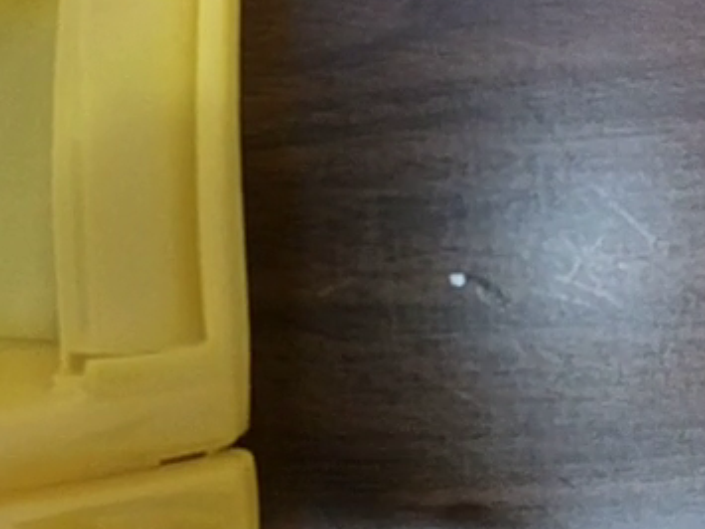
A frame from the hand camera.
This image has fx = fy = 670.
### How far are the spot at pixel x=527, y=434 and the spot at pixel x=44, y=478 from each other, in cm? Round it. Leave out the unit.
8

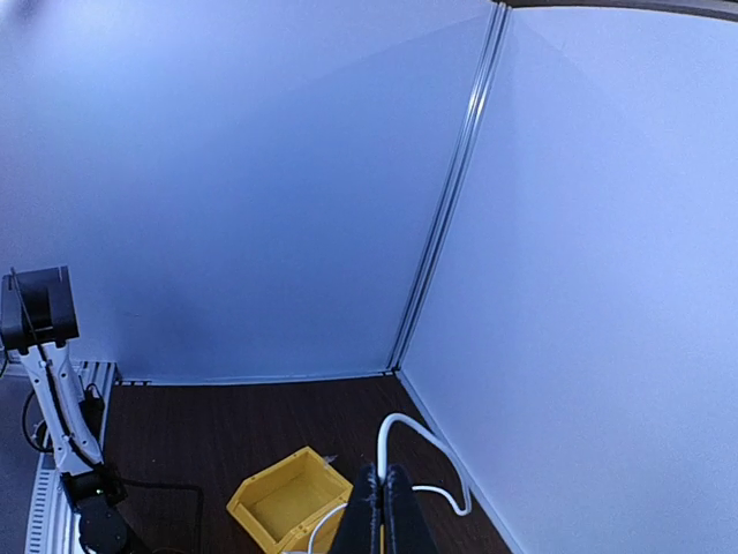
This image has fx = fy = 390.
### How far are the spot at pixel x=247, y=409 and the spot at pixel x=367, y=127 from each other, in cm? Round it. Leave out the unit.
63

